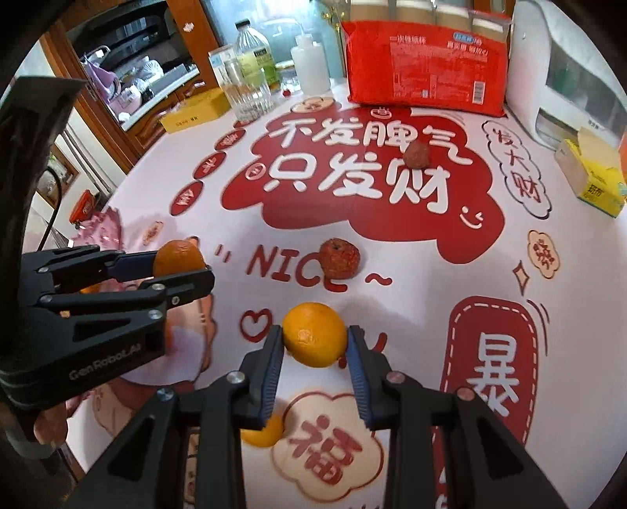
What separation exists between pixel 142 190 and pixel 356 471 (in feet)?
1.685

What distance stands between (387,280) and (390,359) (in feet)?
0.206

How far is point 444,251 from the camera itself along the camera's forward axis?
7.37 inches

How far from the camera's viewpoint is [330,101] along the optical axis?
351mm

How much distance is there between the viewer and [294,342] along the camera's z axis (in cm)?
11.2

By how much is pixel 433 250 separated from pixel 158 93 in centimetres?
167.3

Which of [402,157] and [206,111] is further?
[206,111]

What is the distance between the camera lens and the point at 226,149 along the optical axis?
1.090ft

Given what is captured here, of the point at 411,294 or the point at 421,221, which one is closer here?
the point at 411,294

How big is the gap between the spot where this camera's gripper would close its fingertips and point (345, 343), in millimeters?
20

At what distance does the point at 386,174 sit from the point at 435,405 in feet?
0.769

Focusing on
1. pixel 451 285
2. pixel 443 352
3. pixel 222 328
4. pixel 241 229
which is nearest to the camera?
pixel 443 352

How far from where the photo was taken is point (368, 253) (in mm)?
200

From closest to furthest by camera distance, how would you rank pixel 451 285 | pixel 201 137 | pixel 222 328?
pixel 451 285
pixel 222 328
pixel 201 137

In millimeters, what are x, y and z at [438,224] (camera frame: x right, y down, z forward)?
(116, -42, 200)

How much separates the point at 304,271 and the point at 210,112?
0.450 metres

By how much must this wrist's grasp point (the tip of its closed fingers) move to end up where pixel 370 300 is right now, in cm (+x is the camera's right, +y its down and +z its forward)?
(4.2, -1.3, 5.2)

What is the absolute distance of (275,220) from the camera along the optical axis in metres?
0.237

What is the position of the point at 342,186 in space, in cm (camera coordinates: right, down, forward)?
(3.0, -8.8, 24.2)

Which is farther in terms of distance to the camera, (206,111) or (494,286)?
(206,111)

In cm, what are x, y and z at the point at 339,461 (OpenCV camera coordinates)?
(1.8, 13.6, 12.9)

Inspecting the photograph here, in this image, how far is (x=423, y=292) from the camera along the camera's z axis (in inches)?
6.91

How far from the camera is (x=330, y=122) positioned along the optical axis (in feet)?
1.026

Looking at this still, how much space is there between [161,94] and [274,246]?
60.43 inches

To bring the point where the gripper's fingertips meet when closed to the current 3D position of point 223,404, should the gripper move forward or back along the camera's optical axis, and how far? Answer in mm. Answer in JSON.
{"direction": "back", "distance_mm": 65}

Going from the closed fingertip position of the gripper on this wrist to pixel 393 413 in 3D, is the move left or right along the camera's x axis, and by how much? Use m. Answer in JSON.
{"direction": "right", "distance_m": 0.025}

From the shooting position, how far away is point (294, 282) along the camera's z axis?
20.1 cm
